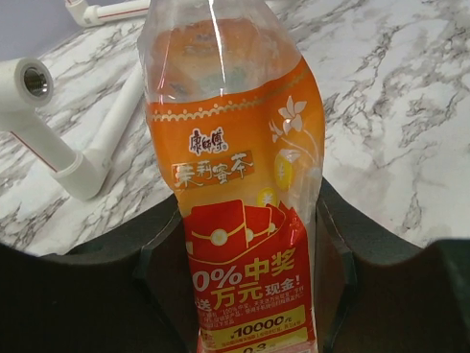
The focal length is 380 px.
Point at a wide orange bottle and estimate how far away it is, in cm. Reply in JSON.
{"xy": [236, 116], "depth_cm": 10.0}
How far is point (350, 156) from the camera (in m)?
0.355
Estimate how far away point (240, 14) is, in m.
0.106
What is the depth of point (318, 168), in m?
0.118
